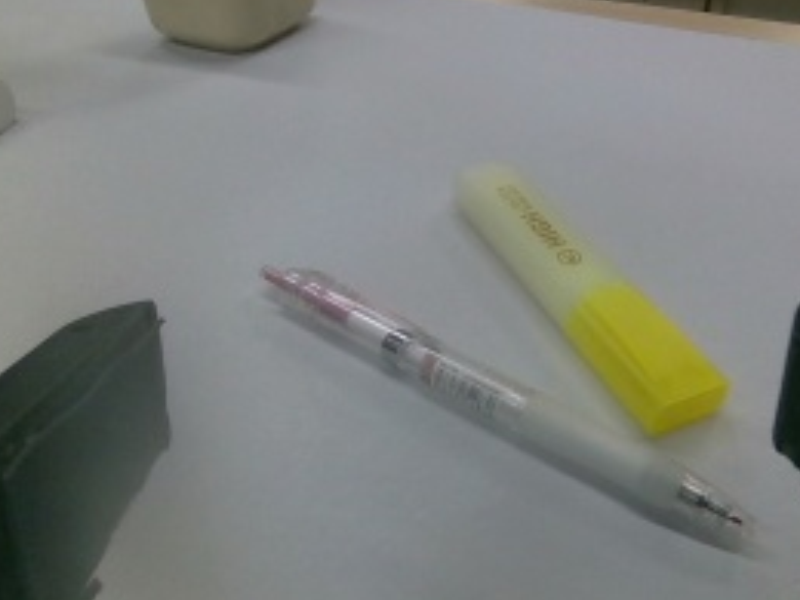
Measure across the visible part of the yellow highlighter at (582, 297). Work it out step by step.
Actual size ~ 2.2 cm
Opposite edges: (557, 321), (614, 269)
Apparent size = sqrt((614 - 557)**2 + (321 - 269)**2) = 77 px
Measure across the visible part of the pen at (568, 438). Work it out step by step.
Actual size ~ 14.6 cm
Opposite edges: (263, 274), (748, 535)
Apparent size = sqrt((748 - 263)**2 + (535 - 274)**2) = 551 px
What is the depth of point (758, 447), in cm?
16.2
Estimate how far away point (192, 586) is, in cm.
14.1
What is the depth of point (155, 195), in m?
0.262
